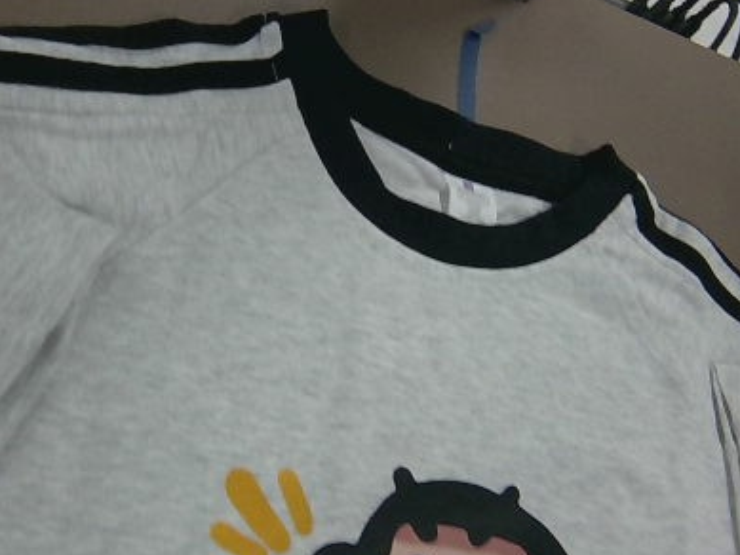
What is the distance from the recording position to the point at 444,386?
34.8 centimetres

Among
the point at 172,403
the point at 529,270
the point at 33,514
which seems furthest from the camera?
the point at 529,270

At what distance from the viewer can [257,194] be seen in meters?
0.33

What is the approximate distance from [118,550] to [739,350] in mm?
317

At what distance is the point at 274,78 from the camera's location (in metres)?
0.35

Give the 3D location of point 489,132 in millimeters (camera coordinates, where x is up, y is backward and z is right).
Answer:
(66, -405, 54)

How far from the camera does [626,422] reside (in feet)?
1.29

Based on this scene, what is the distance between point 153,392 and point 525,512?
0.511 feet

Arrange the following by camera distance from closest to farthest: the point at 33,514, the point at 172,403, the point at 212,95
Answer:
the point at 33,514 → the point at 172,403 → the point at 212,95

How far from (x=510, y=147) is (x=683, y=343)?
0.405 ft

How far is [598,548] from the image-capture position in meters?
0.36

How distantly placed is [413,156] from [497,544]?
160 mm

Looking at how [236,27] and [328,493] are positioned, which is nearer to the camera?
[328,493]

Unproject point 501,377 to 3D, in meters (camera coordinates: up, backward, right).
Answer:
(-0.041, -0.365, 0.053)

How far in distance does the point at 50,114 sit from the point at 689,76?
0.35 meters

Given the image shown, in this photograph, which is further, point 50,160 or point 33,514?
point 50,160

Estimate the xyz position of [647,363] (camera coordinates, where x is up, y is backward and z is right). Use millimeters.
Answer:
(-39, -412, 125)

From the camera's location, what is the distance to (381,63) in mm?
388

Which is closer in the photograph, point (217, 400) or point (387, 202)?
point (217, 400)

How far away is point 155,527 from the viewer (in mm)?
273

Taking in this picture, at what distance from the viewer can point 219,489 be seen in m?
0.29

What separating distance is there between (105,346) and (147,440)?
1.30 inches

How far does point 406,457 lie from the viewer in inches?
12.93
